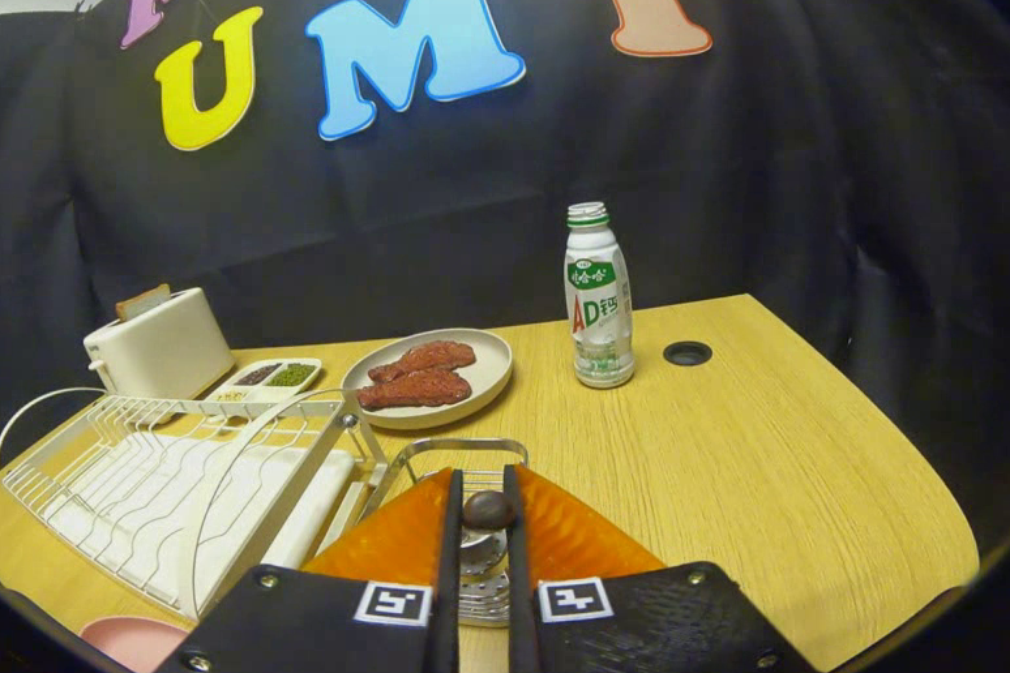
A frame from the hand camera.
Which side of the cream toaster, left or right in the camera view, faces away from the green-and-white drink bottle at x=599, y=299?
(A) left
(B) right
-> A
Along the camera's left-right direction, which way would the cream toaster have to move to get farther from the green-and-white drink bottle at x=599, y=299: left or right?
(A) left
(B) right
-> A
